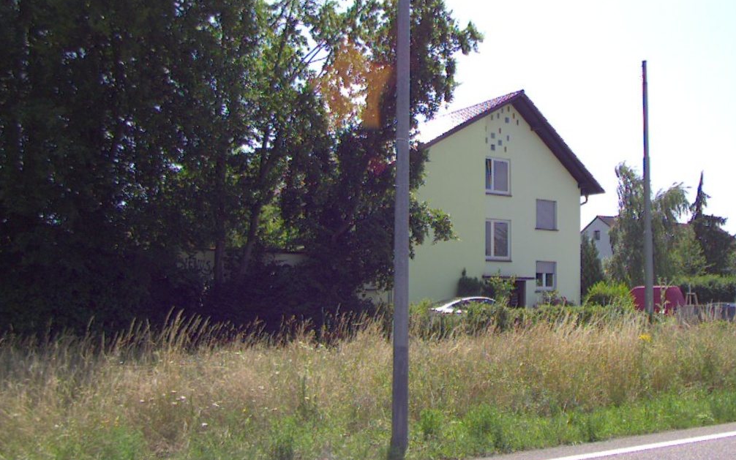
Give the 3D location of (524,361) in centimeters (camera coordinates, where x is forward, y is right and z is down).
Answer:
(938, 206, 166)

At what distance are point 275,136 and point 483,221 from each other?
16257 millimetres

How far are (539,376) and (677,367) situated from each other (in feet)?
9.98

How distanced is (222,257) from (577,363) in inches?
504

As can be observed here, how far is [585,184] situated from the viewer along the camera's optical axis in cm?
3469

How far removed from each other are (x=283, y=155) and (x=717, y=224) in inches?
2149

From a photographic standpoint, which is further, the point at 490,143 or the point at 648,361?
the point at 490,143

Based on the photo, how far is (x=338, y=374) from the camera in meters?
8.14

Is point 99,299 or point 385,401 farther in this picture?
point 99,299

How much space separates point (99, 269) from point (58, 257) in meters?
1.92

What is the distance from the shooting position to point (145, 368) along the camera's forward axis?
26.1ft

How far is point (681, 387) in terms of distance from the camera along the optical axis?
10.1 metres

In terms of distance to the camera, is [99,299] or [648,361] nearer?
[648,361]

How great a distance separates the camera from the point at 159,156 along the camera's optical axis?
1350 centimetres

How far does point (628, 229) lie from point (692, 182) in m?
12.1

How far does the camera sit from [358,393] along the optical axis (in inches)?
296

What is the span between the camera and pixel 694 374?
1057cm

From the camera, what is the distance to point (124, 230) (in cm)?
1672

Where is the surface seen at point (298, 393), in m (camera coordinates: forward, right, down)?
(7.32, -0.71, 1.61)

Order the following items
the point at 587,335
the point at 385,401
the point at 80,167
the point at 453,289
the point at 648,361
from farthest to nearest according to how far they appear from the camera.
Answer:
the point at 453,289 > the point at 80,167 > the point at 648,361 > the point at 587,335 > the point at 385,401

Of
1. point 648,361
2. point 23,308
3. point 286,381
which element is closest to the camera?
point 286,381

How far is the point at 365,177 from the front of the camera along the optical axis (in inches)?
883

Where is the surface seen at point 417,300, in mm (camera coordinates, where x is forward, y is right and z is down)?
(22942, 1574, 2186)
